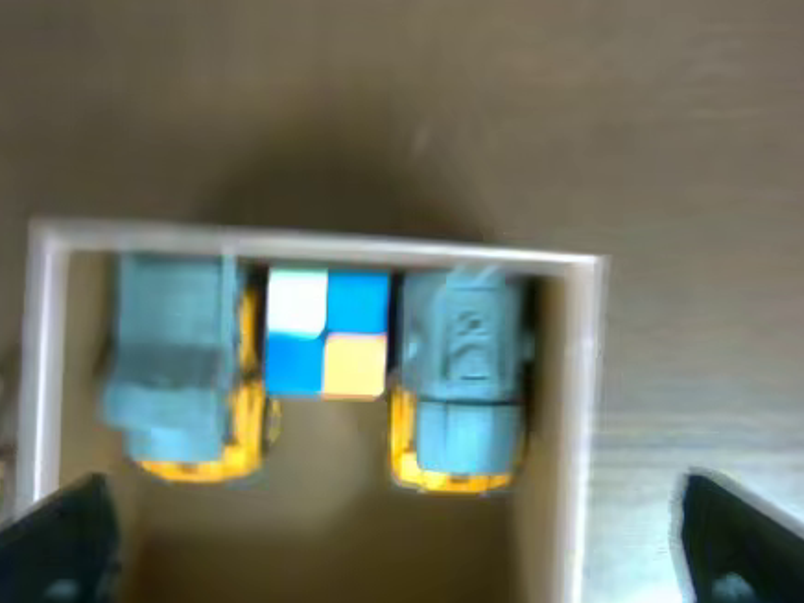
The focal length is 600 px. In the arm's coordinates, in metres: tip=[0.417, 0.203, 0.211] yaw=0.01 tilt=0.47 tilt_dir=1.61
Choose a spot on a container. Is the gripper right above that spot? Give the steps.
Container: pixel (307, 543)
Where the gripper would land: (389, 387)
Offset right in the picture ≈ -0.042 m
Offset up in the picture ≈ -0.086 m
Picture right, in the arm's axes = (cos(yaw), sin(yaw)) = (cos(0.01), sin(0.01)) = (1.000, 0.010)
Picture up, in the arm's axes = (-sin(yaw), cos(yaw)) = (-0.010, 1.000)
Move = offset right × picture right + offset up × picture up = -0.042 × (1.000, 0.010) + (-0.086) × (-0.010, 1.000) = (-0.041, -0.086) m
Goal = tip + move = (0.417, 0.203) + (-0.041, -0.086) = (0.376, 0.117) m
Distance to move = √((-0.041)² + (-0.086)²) = 0.095 m
Lined up (within 0.02 m)? 0.095 ≥ 0.02, so no
